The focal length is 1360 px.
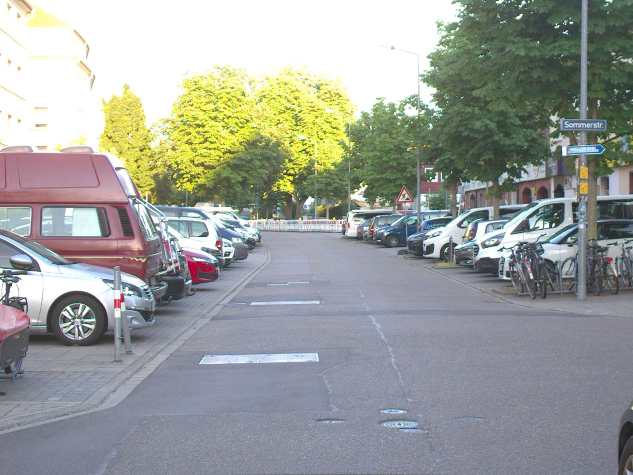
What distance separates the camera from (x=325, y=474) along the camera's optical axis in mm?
8039

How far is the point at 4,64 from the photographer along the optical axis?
6951 centimetres

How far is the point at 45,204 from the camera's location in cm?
1911

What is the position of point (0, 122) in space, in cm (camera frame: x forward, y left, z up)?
(6920, 1605, 582)

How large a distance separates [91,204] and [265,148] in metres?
55.2

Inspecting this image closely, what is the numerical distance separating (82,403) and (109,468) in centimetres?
321

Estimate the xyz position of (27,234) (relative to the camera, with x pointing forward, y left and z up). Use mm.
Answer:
(17284, 3671, 33)

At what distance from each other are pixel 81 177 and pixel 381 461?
11582mm

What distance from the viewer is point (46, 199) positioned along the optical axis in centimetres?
1912

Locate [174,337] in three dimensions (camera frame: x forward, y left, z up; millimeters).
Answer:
(17693, 1851, -1288)

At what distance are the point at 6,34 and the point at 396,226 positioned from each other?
879 inches

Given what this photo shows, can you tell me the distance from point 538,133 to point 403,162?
125 ft

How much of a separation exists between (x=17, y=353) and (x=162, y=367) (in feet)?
9.68

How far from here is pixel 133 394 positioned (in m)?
12.0

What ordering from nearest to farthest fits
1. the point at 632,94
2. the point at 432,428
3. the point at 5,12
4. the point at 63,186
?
the point at 432,428 < the point at 63,186 < the point at 632,94 < the point at 5,12

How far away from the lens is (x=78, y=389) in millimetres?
12312

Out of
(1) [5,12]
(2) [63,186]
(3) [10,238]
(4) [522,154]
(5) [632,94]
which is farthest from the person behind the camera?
(1) [5,12]

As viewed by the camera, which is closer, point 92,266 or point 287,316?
point 92,266

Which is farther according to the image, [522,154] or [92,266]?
[522,154]

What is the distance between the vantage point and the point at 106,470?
8.36m

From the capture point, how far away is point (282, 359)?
14872 millimetres

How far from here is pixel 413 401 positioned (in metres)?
11.3
